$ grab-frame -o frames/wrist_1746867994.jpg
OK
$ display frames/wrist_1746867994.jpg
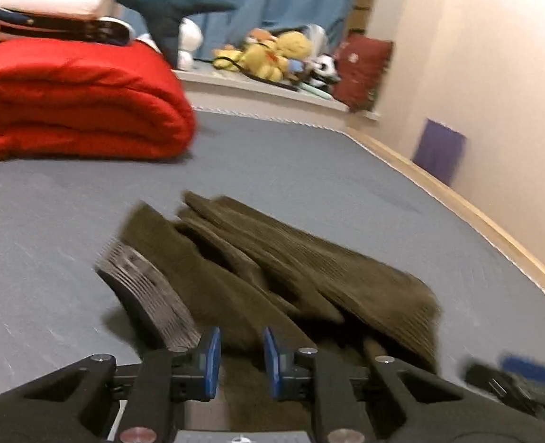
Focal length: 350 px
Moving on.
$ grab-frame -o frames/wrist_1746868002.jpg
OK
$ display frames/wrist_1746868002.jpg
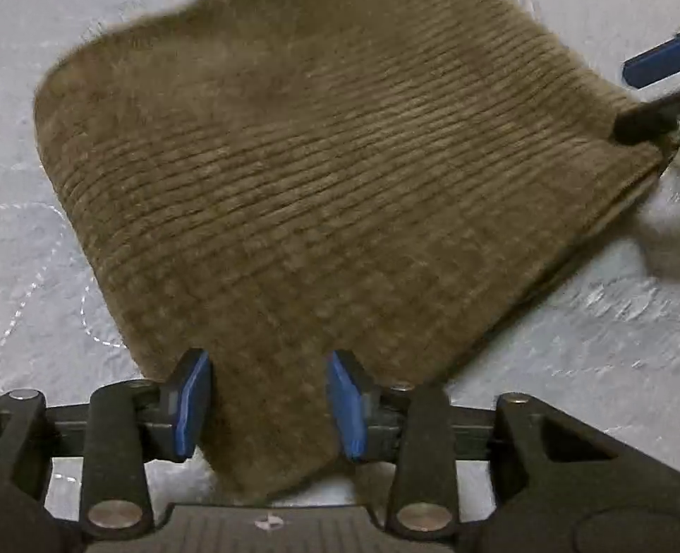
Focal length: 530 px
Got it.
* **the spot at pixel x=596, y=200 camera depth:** 228 millimeters
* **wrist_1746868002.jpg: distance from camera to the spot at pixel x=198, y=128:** 211 millimeters
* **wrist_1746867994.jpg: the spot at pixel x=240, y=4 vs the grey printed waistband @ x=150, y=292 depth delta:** 1386 millimeters
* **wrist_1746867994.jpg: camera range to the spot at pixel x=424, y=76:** 1611 millimeters
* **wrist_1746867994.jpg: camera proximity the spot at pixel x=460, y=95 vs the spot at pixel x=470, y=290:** the spot at pixel x=470, y=290
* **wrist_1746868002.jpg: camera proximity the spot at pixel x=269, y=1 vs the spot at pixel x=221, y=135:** the spot at pixel x=221, y=135
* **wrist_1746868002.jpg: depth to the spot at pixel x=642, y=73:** 240 millimeters
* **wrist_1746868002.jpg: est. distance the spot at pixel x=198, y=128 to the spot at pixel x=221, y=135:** 11 millimeters
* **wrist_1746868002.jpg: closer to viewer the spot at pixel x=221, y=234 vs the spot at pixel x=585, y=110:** the spot at pixel x=221, y=234
